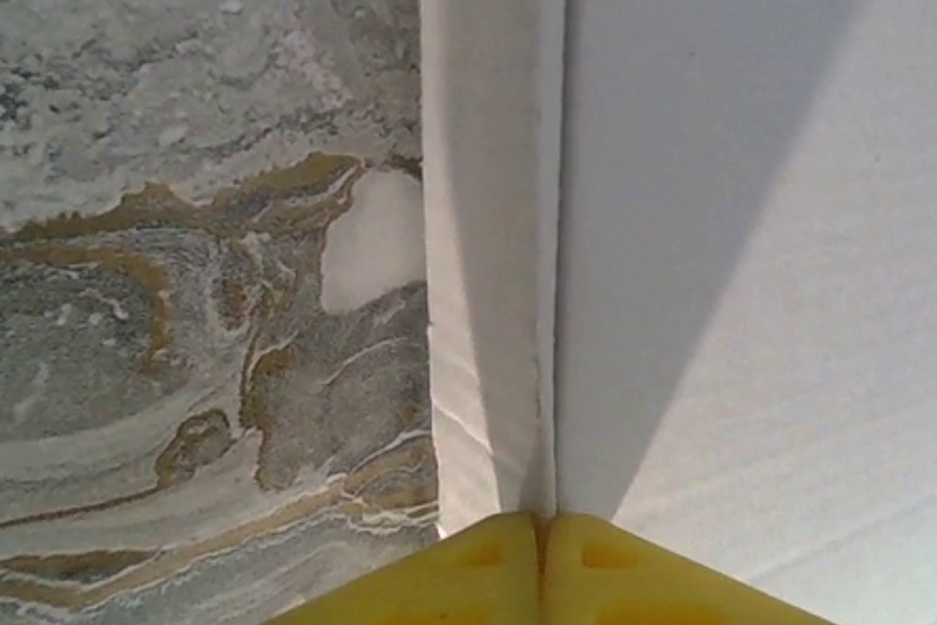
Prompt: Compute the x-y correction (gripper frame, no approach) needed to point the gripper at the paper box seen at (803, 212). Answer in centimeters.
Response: right 4 cm / up 3 cm

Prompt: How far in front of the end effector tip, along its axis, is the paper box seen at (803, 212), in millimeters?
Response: 31 mm

